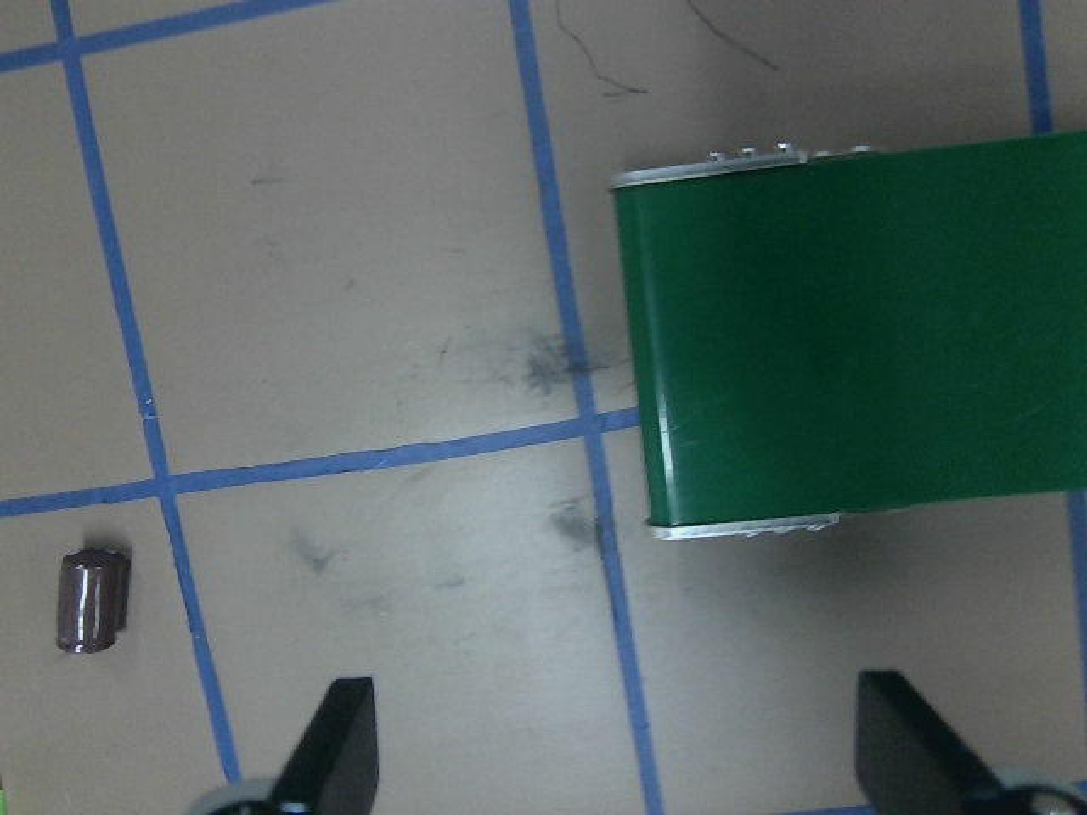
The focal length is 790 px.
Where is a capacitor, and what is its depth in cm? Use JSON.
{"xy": [92, 601], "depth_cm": 43.1}
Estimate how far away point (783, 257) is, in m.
0.335
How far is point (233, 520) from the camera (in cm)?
44.5
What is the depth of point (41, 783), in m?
0.478
